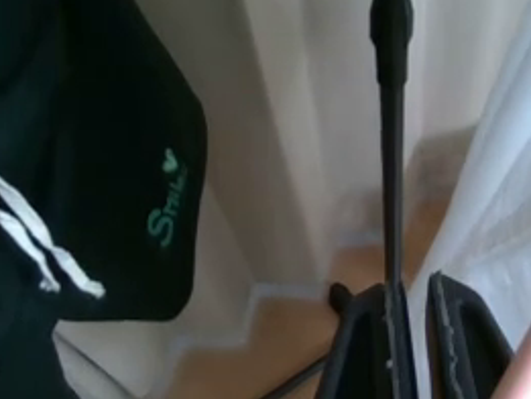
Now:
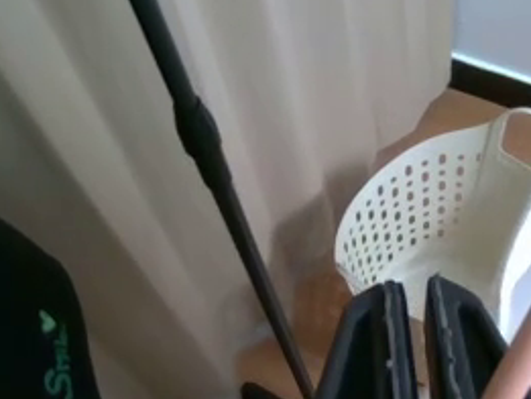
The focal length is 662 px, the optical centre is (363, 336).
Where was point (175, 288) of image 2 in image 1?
[305, 167]
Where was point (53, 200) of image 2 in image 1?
[220, 37]
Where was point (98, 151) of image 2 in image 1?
[281, 2]
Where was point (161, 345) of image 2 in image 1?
[272, 217]
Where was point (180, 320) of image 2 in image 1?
[297, 200]
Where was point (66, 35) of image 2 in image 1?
out of view
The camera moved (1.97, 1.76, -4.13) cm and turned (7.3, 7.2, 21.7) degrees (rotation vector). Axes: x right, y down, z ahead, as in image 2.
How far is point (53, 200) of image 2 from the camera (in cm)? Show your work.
In image 1: (220, 37)
Lens distortion: small
With the camera's turn undone = (220, 37) rotated by (-7.3, -7.2, -21.7) degrees = (53, 209)
Shift in y = 209 - 200 = 9 px, too small to triangulate
Depth by eye: about 80.4 cm
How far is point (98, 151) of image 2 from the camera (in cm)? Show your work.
In image 1: (281, 2)
Lens distortion: small
With the camera's turn undone = (281, 2) rotated by (-7.3, -7.2, -21.7) degrees = (101, 158)
Shift in y = 158 - 151 = 7 px, too small to triangulate
Depth by eye: about 80.2 cm
